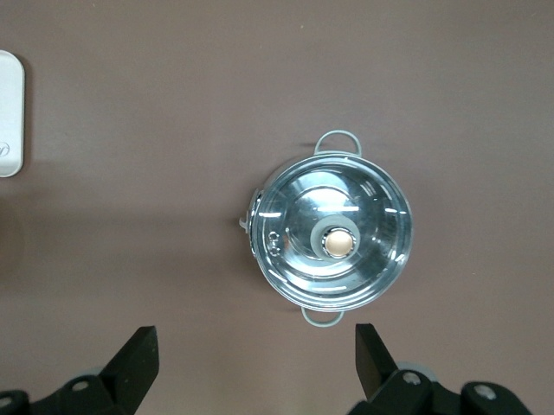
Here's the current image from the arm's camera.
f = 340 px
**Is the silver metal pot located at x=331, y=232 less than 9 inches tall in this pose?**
Yes.

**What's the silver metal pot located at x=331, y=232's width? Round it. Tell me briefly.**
Something like 10 inches.

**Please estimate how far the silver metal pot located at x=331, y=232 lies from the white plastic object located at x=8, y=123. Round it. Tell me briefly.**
24 inches

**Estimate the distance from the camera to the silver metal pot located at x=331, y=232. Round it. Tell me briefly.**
Maybe 18 inches.

